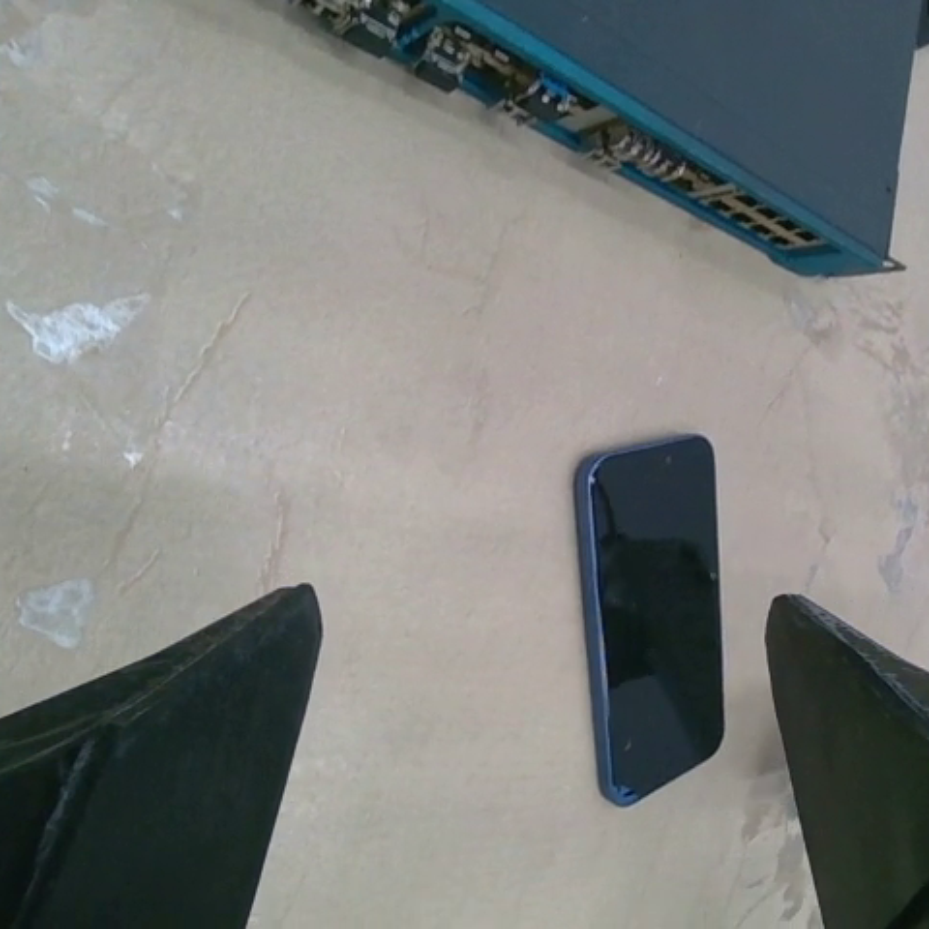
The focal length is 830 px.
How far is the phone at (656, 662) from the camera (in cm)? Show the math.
True size ≈ 14.6 cm
Opposite edges: (642, 446), (664, 784)
Size in pixels = sqrt((664 - 642)^2 + (784 - 446)^2) = 339 px
Depth = focal length * true size / size in pixels = 830 * 14.6 / 339 = 35.7 cm
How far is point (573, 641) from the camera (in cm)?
32.2
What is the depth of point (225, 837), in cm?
11.0
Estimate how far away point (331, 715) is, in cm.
25.7
